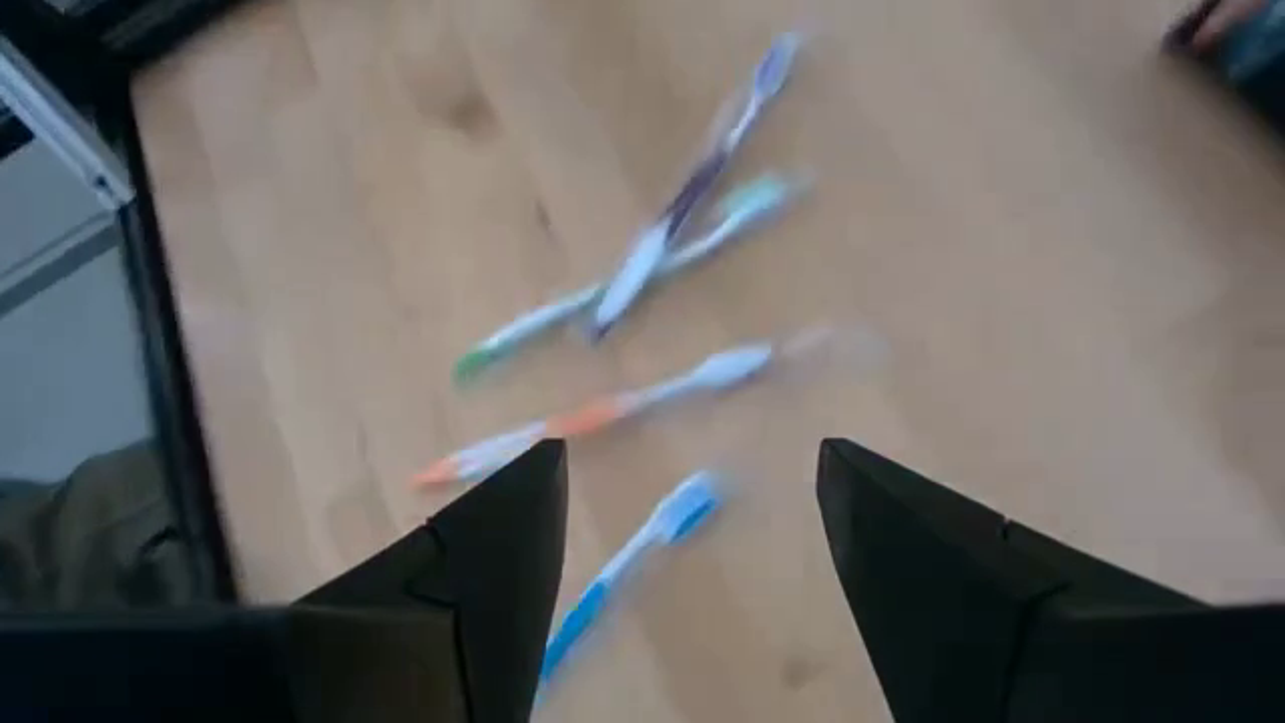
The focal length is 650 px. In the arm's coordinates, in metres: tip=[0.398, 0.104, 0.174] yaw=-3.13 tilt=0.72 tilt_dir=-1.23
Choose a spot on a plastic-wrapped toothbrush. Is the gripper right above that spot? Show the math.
Plastic-wrapped toothbrush: at (733, 368)
Going straight down, the gripper lands at: (781, 527)
Error right in the image ~ -0.015 m
Error up in the image ~ 0.067 m
Image right, in the arm's axes = (cos(yaw), sin(yaw)) = (cos(-3.13), sin(-3.13)) = (-1.000, -0.012)
Image up, in the arm's axes = (-sin(yaw), cos(yaw)) = (0.012, -1.000)
Move = error right * image right + error up * image up = -0.015 * (-1.000, -0.012) + 0.067 * (0.012, -1.000) = (0.016, -0.067) m
Goal = tip + move = (0.398, 0.104) + (0.016, -0.067) = (0.414, 0.037) m
Length of the move = sqrt(0.016**2 + (-0.067)**2) = 0.069 m
Lined up (within 0.02 m)? 0.069 >= 0.02, so no
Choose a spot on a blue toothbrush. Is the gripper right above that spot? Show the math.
Blue toothbrush: at (693, 501)
Going straight down, the gripper lands at: (781, 527)
Error right in the image ~ -0.037 m
Error up in the image ~ 0.011 m
Image right, in the arm's axes = (cos(yaw), sin(yaw)) = (cos(-3.13), sin(-3.13)) = (-1.000, -0.012)
Image up, in the arm's axes = (-sin(yaw), cos(yaw)) = (0.012, -1.000)
Move = error right * image right + error up * image up = -0.037 * (-1.000, -0.012) + 0.011 * (0.012, -1.000) = (0.037, -0.011) m
Goal = tip + move = (0.398, 0.104) + (0.037, -0.011) = (0.435, 0.093) m
Length of the move = sqrt(0.037**2 + (-0.011)**2) = 0.039 m
Lined up (within 0.02 m)? 0.039 >= 0.02, so no
